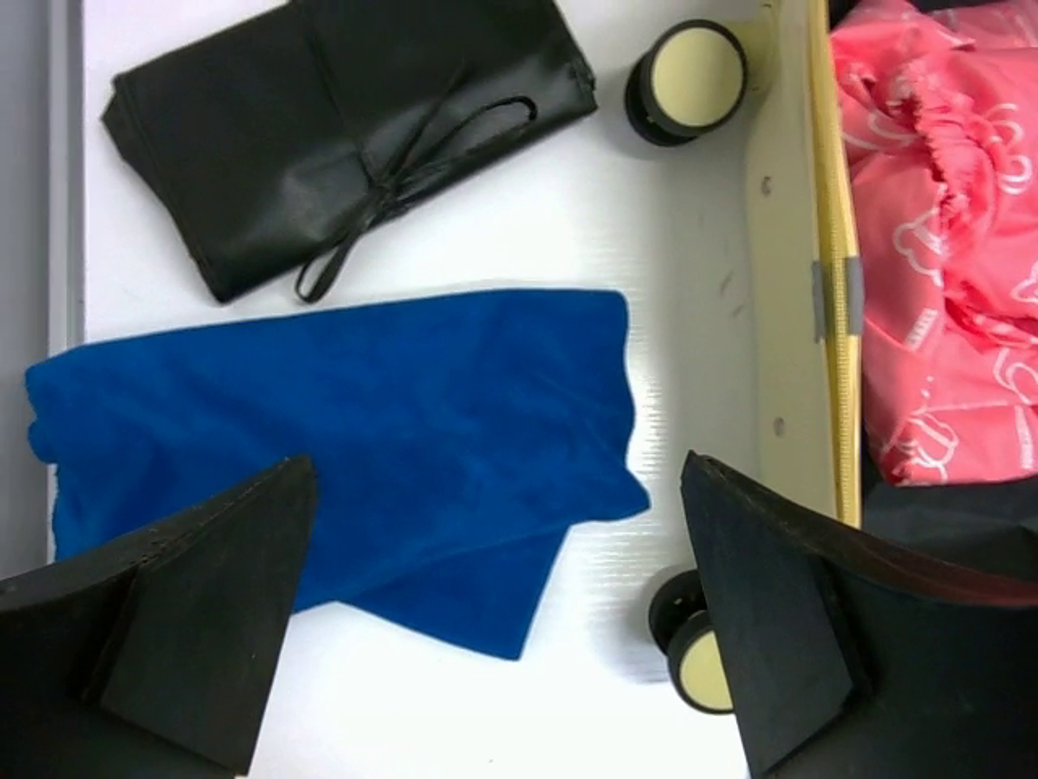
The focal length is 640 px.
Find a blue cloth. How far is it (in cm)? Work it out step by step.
Pixel: (326, 422)
Endpoints: (321, 312), (353, 606)
Span in pixels = √((353 - 321)² + (606 - 312)²) = 296 px
Real span ≈ 15.2 cm
Depth = focal length · real span / span in pixels = 640 · 15.2 / 296 = 32.9 cm
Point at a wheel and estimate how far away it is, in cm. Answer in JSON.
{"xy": [690, 73], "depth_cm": 31.7}
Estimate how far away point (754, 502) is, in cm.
10.8
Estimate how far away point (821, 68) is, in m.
0.26
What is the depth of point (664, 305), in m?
0.36
